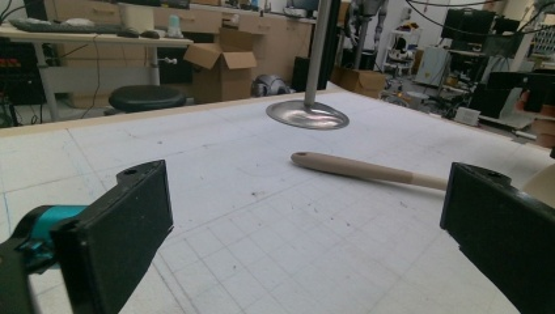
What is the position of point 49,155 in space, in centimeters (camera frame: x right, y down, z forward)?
(-24.5, -0.2, 30.2)

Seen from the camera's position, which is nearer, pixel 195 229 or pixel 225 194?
pixel 195 229

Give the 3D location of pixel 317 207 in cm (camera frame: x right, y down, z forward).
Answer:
(3.7, 4.6, 26.2)

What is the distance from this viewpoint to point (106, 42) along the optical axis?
1.38 m

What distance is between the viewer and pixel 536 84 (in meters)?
0.35

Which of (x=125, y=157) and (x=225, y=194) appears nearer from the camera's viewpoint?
(x=225, y=194)

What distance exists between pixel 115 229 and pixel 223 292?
126mm

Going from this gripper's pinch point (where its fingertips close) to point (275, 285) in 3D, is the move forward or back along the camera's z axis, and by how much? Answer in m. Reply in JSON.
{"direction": "forward", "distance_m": 0.065}

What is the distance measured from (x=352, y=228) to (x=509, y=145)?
0.44 m

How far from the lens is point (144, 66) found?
2085mm

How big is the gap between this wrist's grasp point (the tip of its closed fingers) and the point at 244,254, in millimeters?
112

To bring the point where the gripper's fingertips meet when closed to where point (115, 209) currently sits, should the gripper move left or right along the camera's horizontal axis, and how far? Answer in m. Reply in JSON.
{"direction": "left", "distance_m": 0.045}

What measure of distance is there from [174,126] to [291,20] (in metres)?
3.24

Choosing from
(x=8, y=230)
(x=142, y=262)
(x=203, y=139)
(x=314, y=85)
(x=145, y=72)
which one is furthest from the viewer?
(x=145, y=72)

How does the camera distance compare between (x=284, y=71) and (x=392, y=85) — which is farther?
(x=392, y=85)

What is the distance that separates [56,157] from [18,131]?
0.11 meters

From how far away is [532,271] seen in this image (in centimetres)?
6.2

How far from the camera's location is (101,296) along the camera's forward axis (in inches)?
2.29

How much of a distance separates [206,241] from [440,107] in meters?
3.65

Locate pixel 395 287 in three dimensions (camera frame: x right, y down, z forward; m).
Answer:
(0.078, 0.086, 0.187)

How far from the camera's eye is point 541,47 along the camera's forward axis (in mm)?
2933

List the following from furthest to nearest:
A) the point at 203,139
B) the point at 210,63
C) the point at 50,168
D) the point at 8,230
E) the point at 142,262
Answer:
the point at 210,63 → the point at 203,139 → the point at 50,168 → the point at 8,230 → the point at 142,262

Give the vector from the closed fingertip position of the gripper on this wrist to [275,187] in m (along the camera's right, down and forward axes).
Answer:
(-0.012, 0.023, 0.173)

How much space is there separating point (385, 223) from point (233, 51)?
97.68 inches

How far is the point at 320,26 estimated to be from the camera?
459 millimetres

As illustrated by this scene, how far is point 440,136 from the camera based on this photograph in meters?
0.50

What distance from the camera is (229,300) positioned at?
0.17 metres
